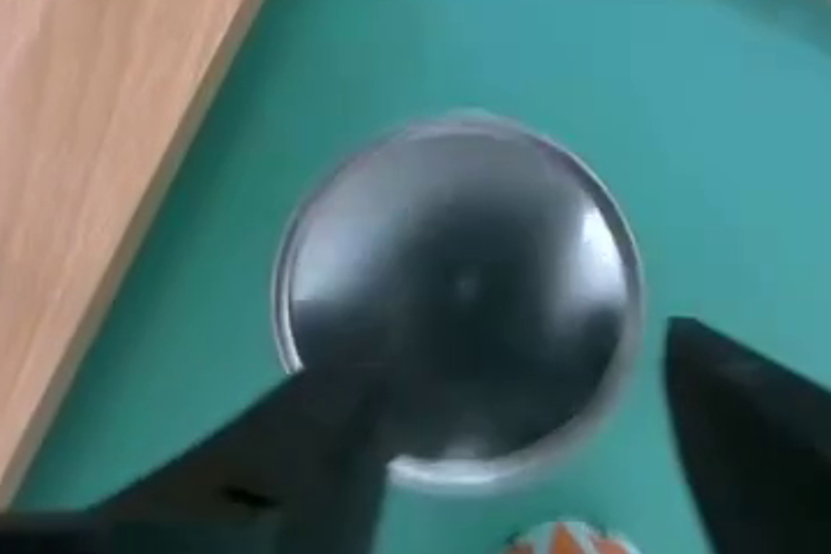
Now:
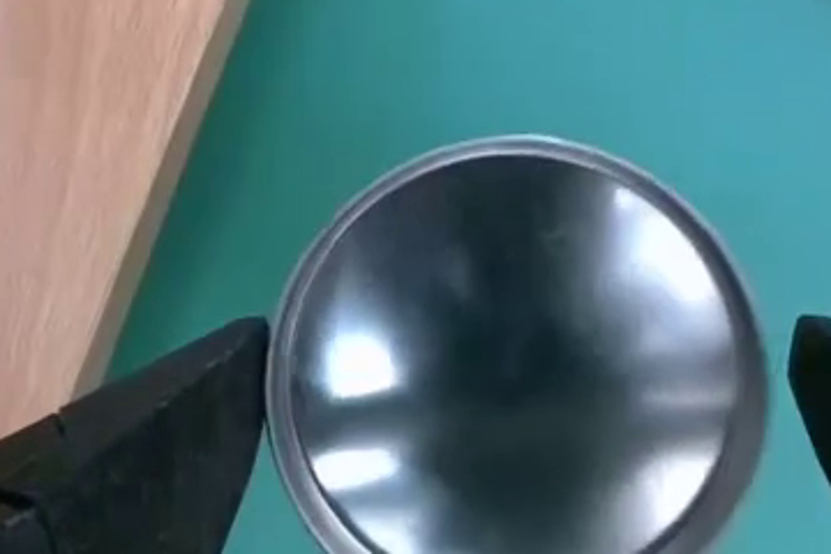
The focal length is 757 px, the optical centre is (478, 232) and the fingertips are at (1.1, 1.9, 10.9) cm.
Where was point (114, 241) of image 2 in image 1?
[144, 165]
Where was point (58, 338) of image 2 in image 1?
[91, 242]
